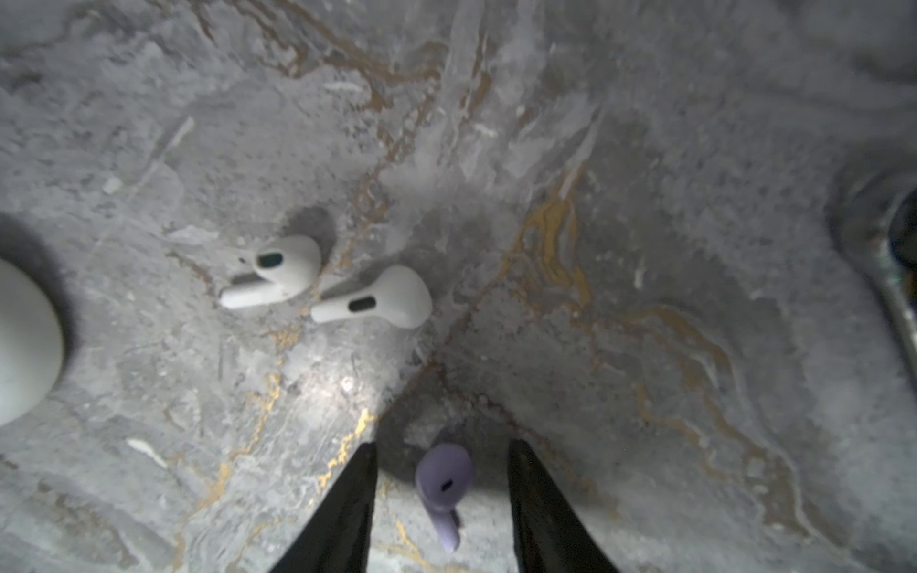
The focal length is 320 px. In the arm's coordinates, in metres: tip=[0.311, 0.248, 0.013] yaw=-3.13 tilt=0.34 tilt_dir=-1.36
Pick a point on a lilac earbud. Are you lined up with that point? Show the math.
Lilac earbud: at (444, 476)
Where the gripper would land: (438, 461)
Offset right in the image ~ 0.002 m
Offset up in the image ~ -0.002 m
Image right, in the arm's axes = (cos(yaw), sin(yaw)) = (cos(-3.13), sin(-3.13)) = (-1.000, -0.012)
Image up, in the arm's axes = (-sin(yaw), cos(yaw)) = (0.012, -1.000)
Move = offset right * image right + offset up * image up = 0.002 * (-1.000, -0.012) + (-0.002) * (0.012, -1.000) = (-0.002, 0.002) m
New position = tip + move = (0.311, 0.248) + (-0.002, 0.002) = (0.309, 0.250) m
Distance to move = sqrt((-0.002)**2 + 0.002**2) = 0.003 m
Lined up (within 0.02 m)? 0.003 < 0.02, so yes
